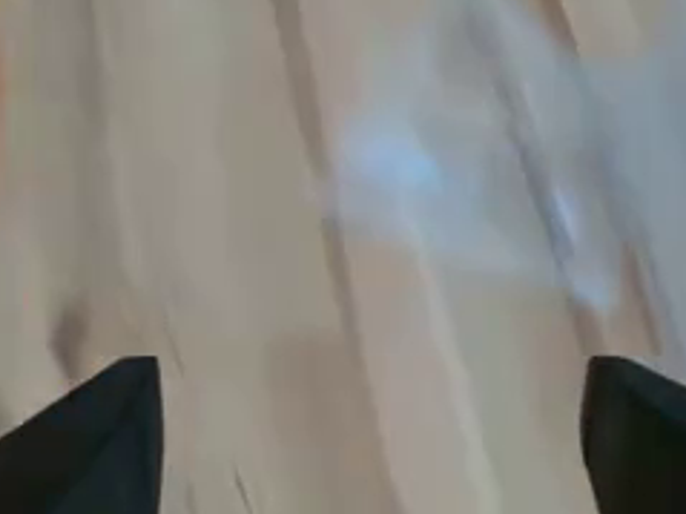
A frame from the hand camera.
<question>Quick one: depth of the spot at pixel [239, 288], in m? Leave out the unit.</question>
<answer>0.433</answer>
<question>camera to the spot at pixel [509, 446] distance pls
I need it in m. Leave out the unit.</question>
<answer>0.435</answer>
<question>For this image, determine the depth of the spot at pixel [486, 179]. I need it in m. Leave out the unit.</question>
<answer>0.493</answer>
<question>Judging by depth only, is the spot at pixel [311, 67] nearer to the viewer than the spot at pixel [231, 432]? True or false?</question>
<answer>false</answer>
<question>I want to know how far the spot at pixel [325, 446] is from the camera. I need it in m. Leave out the unit.</question>
<answer>0.413</answer>
<question>The spot at pixel [388, 374] closer than 0.3 meters to the lens? True or false?</question>
<answer>false</answer>
<question>Report the point-to-point distance between the spot at pixel [325, 446] and the spot at pixel [486, 179]. I need it in m. Leave out the unit.</question>
<answer>0.169</answer>
